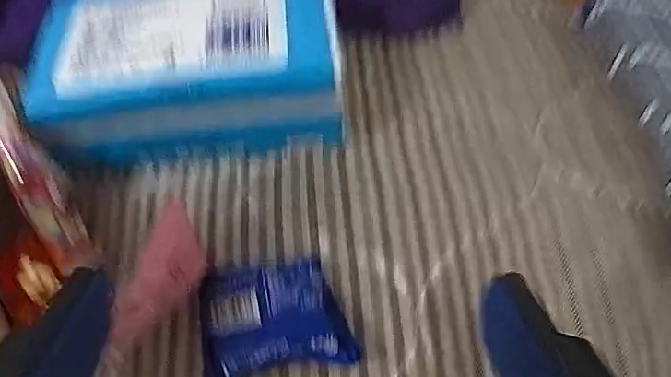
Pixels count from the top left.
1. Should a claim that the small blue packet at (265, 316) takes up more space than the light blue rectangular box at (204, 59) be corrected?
yes
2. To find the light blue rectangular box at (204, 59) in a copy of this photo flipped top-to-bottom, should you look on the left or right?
left
